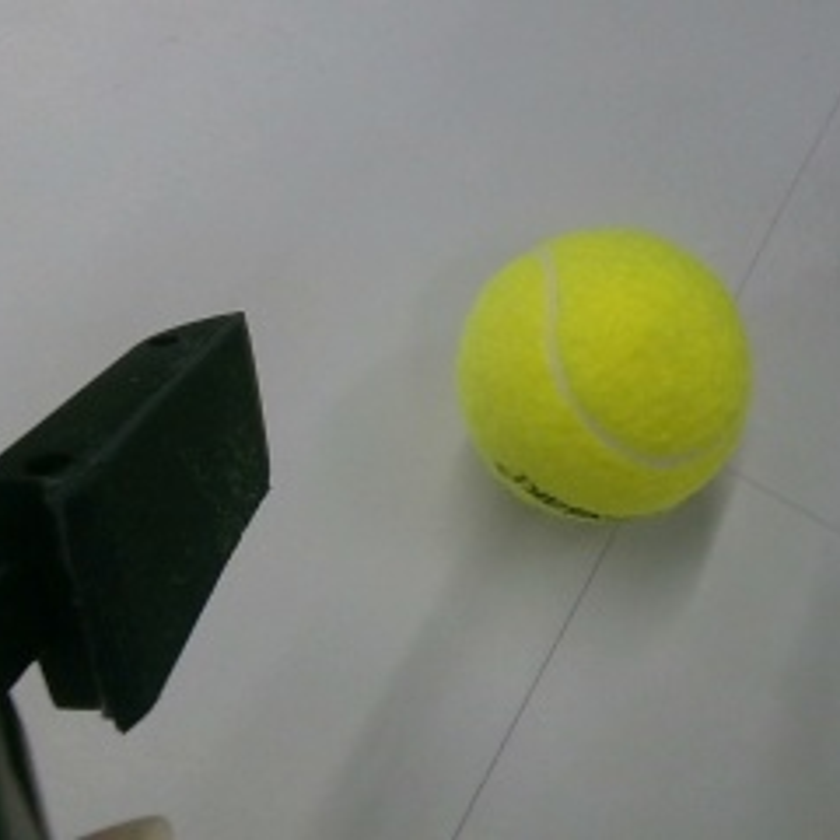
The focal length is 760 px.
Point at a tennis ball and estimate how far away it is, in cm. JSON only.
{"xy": [603, 369], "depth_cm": 14.5}
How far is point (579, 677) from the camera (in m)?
0.176
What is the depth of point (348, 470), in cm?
19.4
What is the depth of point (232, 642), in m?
0.171
